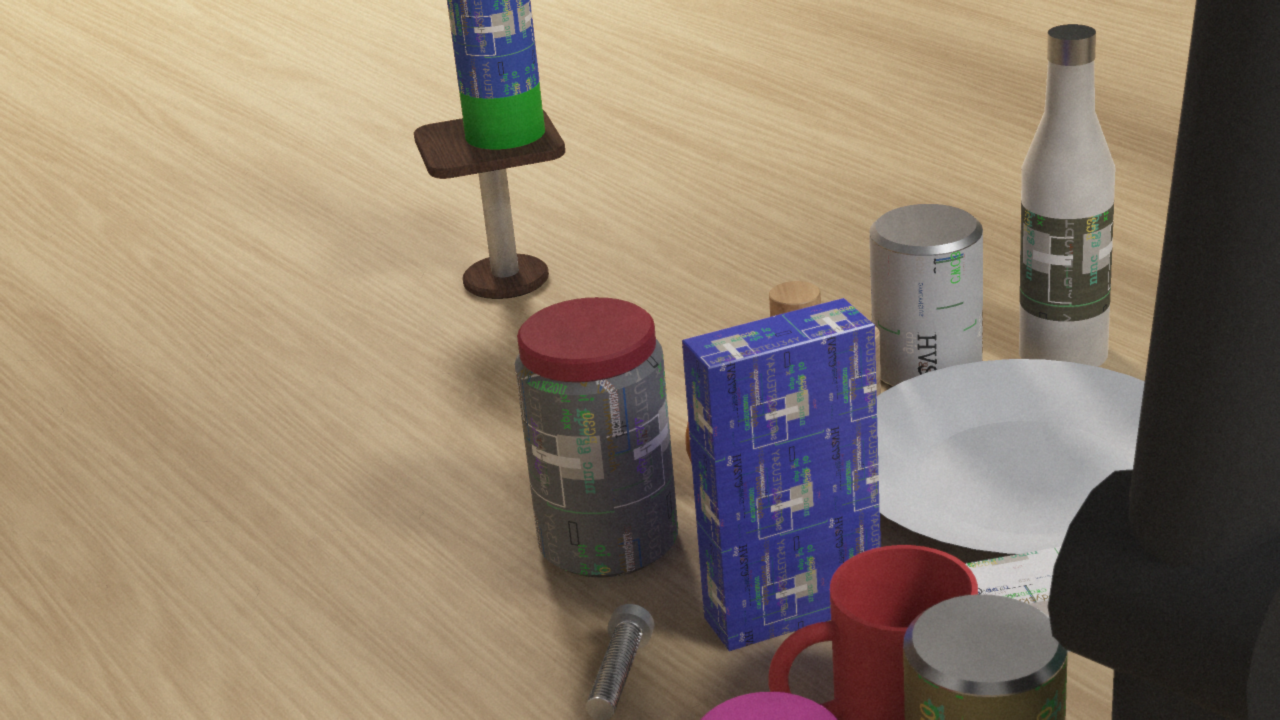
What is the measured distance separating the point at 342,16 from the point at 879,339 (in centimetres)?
103.4

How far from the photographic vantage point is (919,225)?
127.2 cm

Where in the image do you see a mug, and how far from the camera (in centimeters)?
[868, 646], 94.4 centimeters

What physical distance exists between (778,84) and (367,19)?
1.697ft

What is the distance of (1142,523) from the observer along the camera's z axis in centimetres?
75.8

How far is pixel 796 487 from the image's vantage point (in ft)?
3.399

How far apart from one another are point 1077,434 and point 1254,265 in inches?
21.30

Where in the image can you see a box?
(781, 465)

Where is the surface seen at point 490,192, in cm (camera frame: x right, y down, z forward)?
(-11.3, -12.6, 145.5)

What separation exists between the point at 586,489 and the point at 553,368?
0.077 metres

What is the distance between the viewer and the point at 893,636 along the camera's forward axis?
0.934 meters

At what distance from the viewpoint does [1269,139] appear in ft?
2.233

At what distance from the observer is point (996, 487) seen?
118.4 centimetres

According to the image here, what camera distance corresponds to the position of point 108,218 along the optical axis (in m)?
1.674

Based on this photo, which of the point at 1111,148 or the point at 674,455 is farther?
the point at 1111,148

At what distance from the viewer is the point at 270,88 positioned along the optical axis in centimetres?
192.9

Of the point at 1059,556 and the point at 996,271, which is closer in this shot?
the point at 1059,556

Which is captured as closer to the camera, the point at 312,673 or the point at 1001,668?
the point at 1001,668

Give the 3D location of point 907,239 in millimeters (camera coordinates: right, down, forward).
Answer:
(174, -78, 1255)
